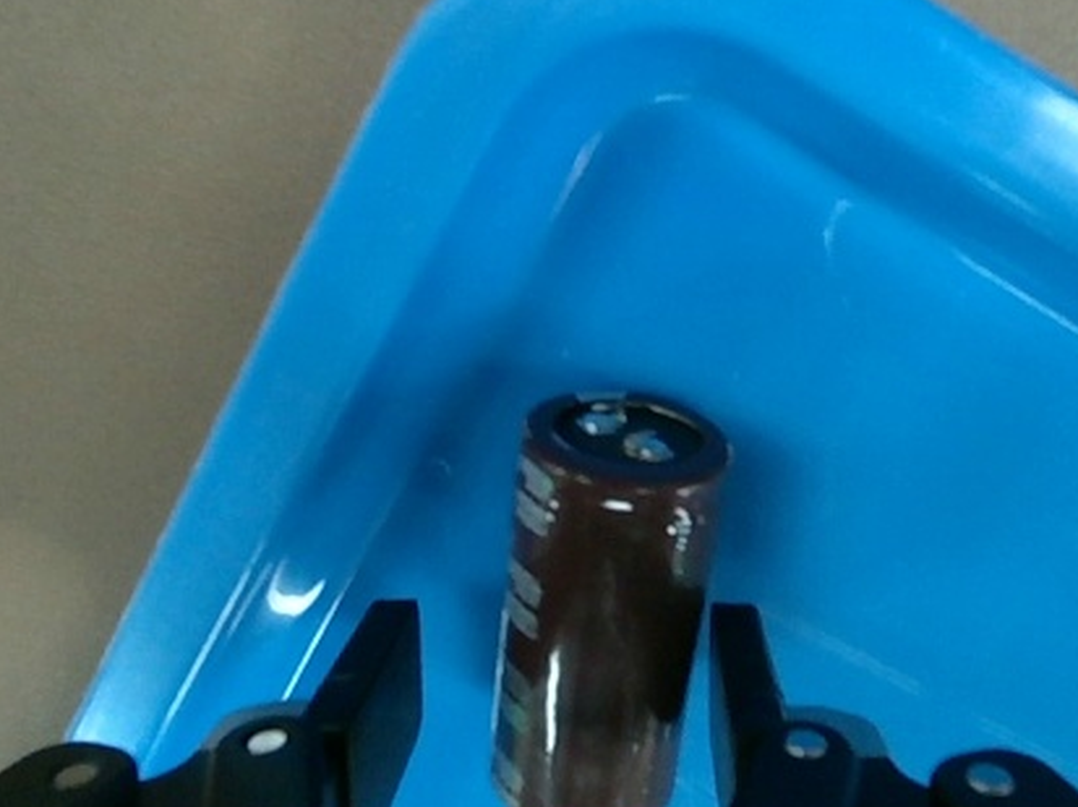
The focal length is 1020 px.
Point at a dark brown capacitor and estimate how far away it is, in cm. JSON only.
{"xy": [612, 612], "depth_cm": 13.6}
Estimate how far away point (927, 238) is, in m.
0.144
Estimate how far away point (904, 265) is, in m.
0.146
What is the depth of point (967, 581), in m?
0.160
